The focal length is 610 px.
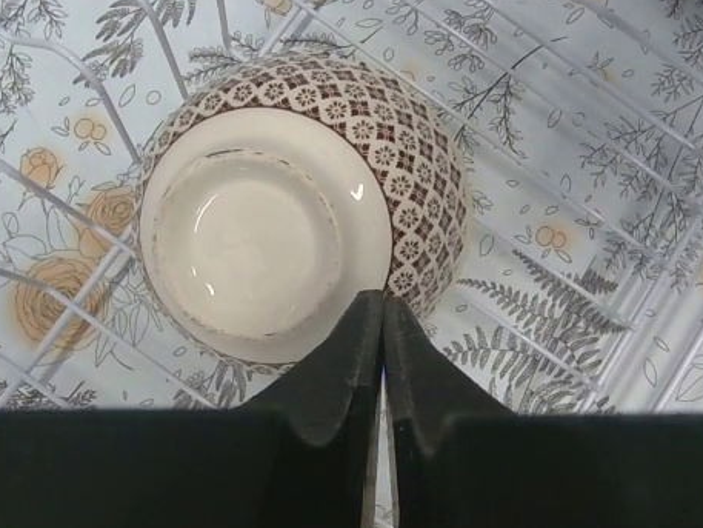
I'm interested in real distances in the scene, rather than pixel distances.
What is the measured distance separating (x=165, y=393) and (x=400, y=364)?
18.8 cm

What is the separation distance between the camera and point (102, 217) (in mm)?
264

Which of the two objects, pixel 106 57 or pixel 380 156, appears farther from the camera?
pixel 106 57

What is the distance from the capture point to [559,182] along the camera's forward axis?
0.870 feet

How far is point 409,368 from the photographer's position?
0.095 meters

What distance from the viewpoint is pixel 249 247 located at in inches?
6.50

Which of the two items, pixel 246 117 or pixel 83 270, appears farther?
pixel 83 270

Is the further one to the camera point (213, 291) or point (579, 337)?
point (579, 337)

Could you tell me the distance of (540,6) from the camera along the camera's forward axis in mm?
269

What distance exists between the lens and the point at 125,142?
26.5cm

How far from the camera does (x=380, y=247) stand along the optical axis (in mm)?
167

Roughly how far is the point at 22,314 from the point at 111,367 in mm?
44

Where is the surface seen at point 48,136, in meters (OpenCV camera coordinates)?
(-0.131, -0.055, 0.265)

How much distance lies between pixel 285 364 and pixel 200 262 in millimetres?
40

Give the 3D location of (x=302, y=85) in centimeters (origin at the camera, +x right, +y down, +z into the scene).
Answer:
(-1.4, -5.2, 17.4)

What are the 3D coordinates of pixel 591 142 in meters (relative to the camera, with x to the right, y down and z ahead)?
(0.109, -0.055, 0.266)

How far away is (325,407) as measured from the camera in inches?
3.17

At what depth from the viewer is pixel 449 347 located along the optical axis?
0.859 feet

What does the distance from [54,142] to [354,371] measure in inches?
8.83

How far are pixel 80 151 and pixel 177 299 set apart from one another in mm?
132

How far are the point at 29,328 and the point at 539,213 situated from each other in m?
0.224
